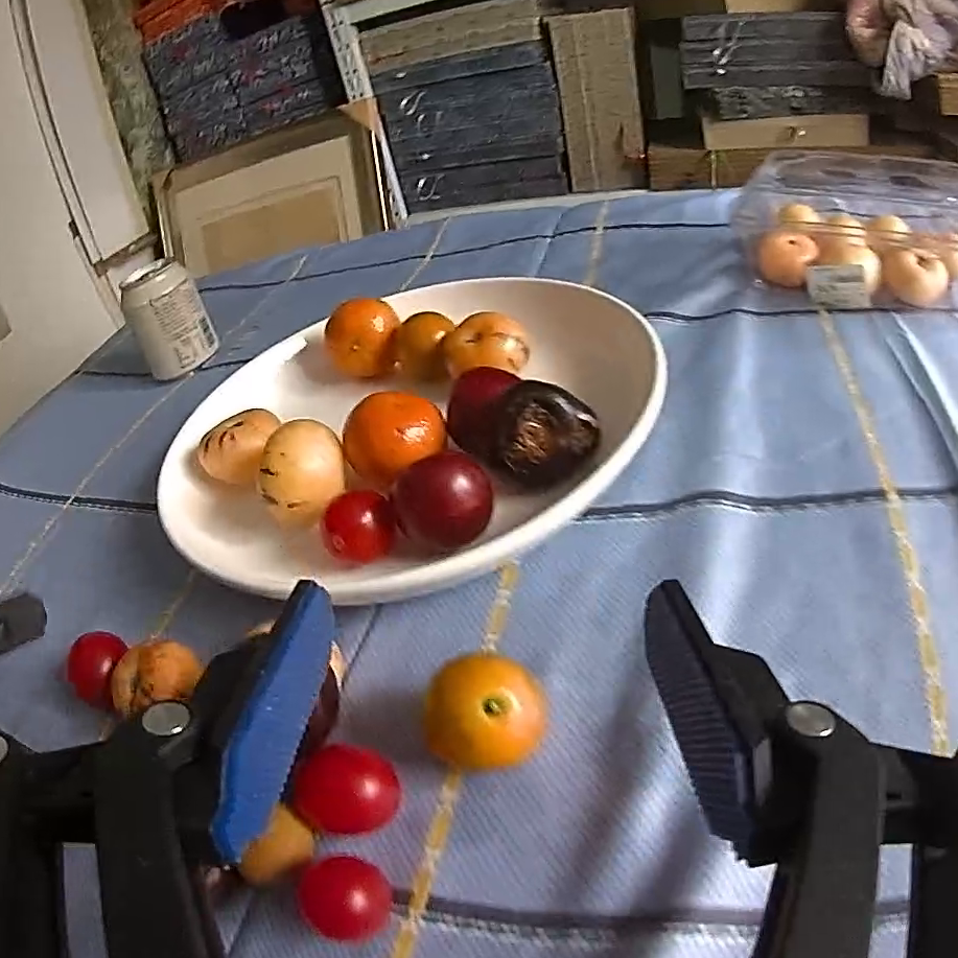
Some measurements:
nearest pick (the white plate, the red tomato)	The red tomato
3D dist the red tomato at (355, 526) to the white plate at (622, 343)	6.5 inches
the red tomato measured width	1.2 inches
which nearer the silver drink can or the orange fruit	The orange fruit
